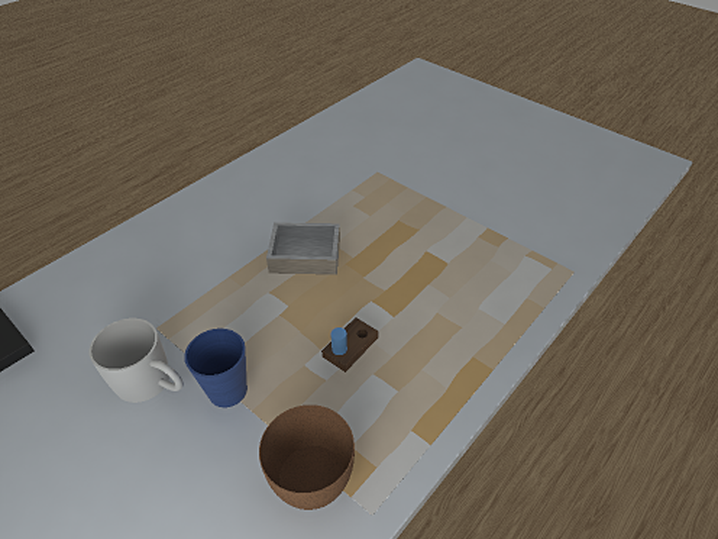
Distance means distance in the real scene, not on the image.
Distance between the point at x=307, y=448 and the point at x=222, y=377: 143 mm
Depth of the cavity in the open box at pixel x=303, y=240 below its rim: 27 mm
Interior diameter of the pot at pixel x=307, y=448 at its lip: 106 mm
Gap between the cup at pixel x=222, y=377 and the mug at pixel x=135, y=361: 19 mm
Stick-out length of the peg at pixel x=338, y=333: 36 mm
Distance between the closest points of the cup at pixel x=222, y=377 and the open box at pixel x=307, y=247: 197 mm
